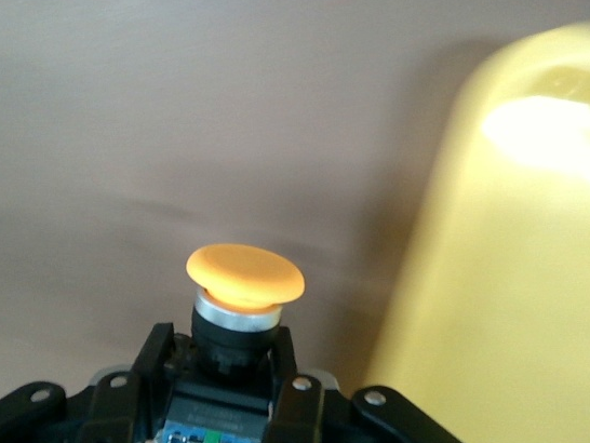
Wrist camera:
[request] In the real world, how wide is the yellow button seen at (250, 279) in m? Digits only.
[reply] 0.037
